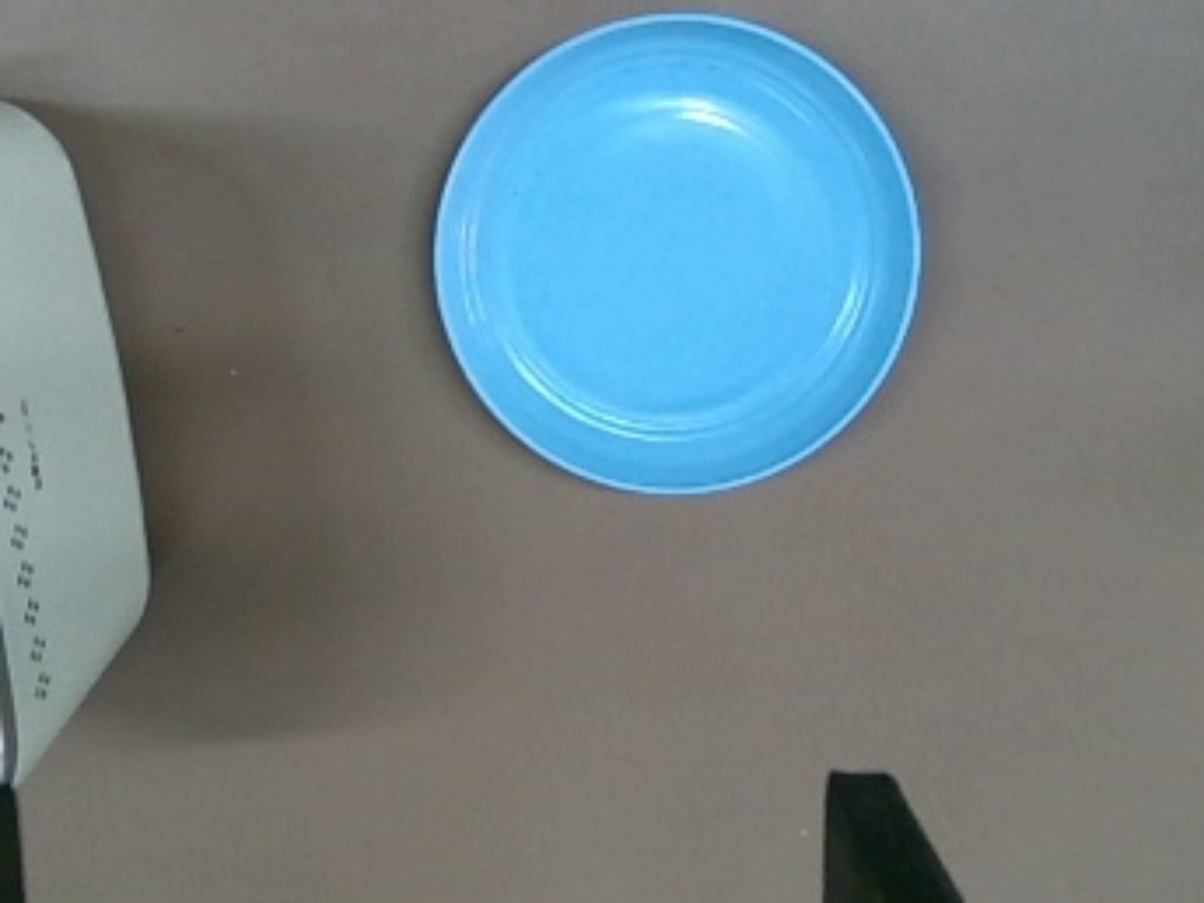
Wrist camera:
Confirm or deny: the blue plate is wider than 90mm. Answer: Yes
